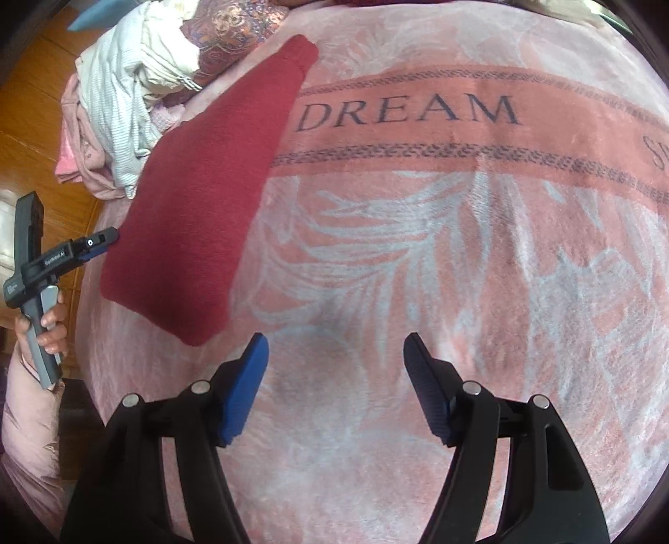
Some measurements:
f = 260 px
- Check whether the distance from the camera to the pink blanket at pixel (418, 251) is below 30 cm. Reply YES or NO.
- YES
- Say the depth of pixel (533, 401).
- 6.0 cm
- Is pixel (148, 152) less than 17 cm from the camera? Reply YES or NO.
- NO
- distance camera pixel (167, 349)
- 23.7 cm
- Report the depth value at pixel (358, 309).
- 15.2 cm
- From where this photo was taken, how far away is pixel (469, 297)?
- 12.6 cm
